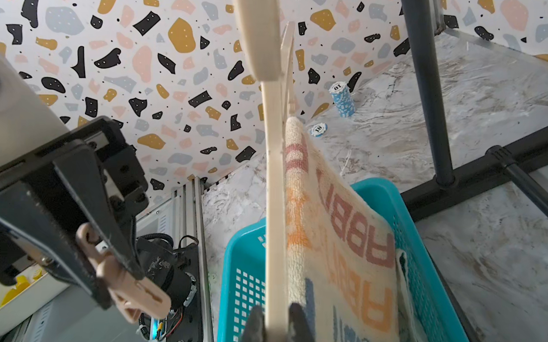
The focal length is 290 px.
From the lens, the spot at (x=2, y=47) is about 21.4 in away.
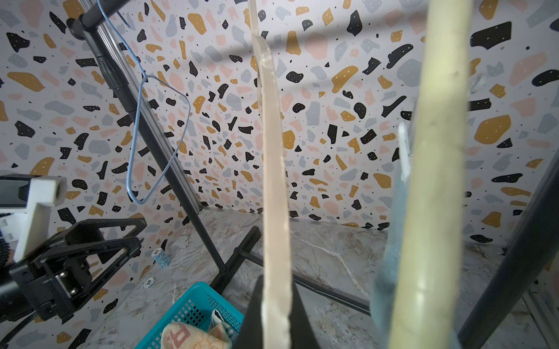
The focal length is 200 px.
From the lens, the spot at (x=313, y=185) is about 28.3 in away.
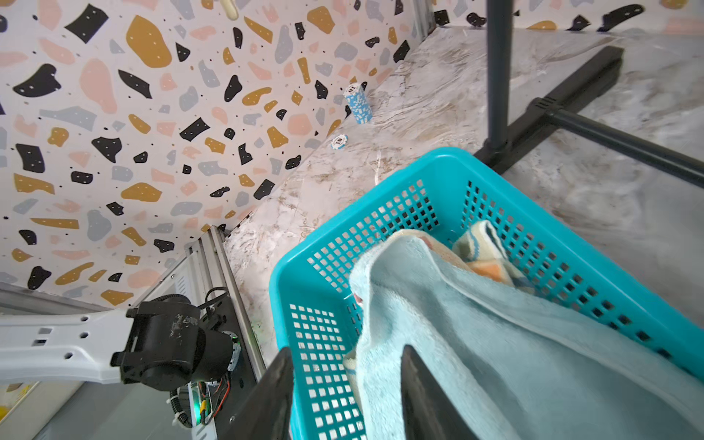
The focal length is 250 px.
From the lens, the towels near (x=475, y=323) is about 7.3 in away.
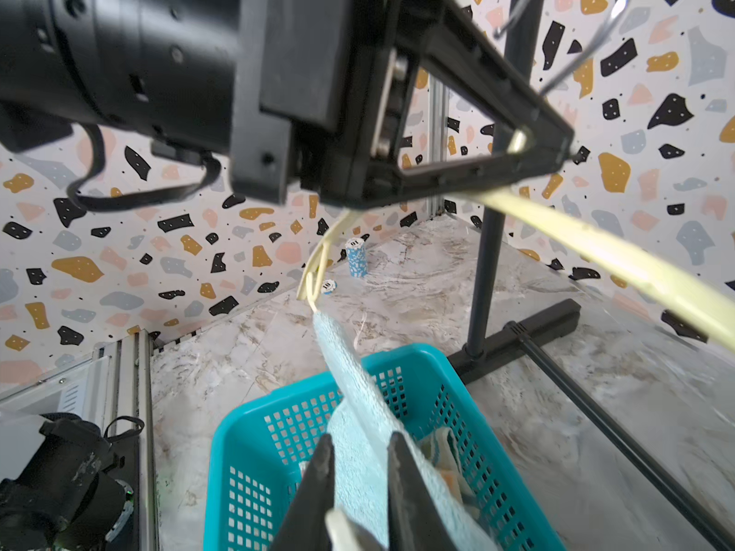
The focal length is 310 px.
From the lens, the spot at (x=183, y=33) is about 3.1 in away.
